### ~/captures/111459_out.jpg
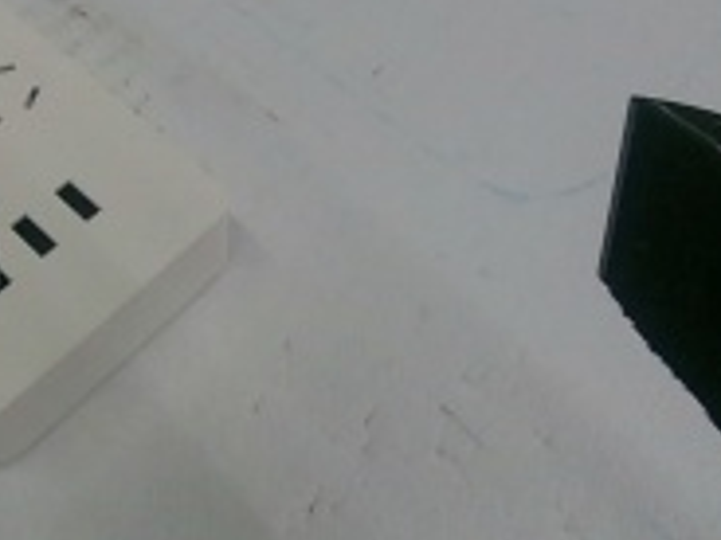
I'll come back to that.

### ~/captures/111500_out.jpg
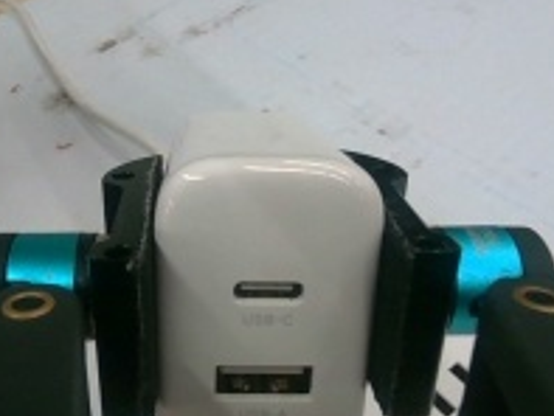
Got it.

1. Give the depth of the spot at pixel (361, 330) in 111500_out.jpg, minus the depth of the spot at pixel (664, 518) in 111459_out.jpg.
-12.7 cm
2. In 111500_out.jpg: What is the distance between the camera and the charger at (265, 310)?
9.4 cm
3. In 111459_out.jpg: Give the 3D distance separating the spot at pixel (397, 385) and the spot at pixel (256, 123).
9.0 cm
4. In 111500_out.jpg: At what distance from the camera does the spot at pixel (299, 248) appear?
9.2 cm
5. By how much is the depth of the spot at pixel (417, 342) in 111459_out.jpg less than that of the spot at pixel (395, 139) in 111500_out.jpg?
12.0 cm
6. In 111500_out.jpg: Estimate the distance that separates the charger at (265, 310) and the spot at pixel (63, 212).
29.5 cm
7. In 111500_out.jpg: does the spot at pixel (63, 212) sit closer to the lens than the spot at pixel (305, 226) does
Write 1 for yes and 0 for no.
0
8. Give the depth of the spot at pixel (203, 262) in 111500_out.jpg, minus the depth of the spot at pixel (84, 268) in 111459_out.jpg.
-10.0 cm
